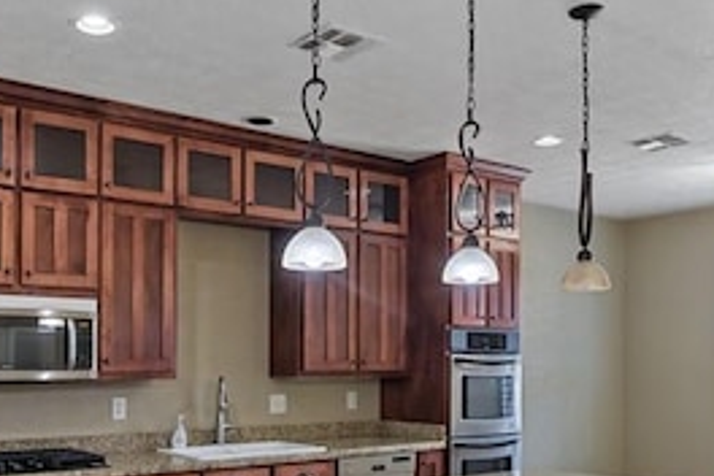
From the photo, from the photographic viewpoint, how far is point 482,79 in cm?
387

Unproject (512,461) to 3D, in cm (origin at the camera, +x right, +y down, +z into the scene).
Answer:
(99, 144, 535)

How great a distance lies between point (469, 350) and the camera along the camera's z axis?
521cm

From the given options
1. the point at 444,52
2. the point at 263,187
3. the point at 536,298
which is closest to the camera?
the point at 444,52

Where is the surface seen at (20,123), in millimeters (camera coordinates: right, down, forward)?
(-1536, -511, 3856)

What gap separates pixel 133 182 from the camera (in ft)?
13.8

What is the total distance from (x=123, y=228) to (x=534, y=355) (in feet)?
12.4

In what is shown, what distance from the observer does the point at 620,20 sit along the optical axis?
3.24 meters

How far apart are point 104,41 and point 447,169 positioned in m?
2.42

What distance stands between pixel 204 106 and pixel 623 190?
3.43 m

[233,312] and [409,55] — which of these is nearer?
[409,55]

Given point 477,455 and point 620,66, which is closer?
point 620,66

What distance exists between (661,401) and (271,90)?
188 inches

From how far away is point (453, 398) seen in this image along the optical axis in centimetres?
508

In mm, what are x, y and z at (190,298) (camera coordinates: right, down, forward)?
(-948, 354, 4735)

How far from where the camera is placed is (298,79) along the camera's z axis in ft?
12.6

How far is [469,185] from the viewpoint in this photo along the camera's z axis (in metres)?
2.91

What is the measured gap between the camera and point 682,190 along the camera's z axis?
6354mm

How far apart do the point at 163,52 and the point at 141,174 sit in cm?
93

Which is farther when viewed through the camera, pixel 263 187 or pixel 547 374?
pixel 547 374

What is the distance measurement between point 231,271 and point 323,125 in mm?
1021

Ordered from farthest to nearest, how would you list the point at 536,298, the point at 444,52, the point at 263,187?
the point at 536,298 → the point at 263,187 → the point at 444,52

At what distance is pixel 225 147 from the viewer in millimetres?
4578
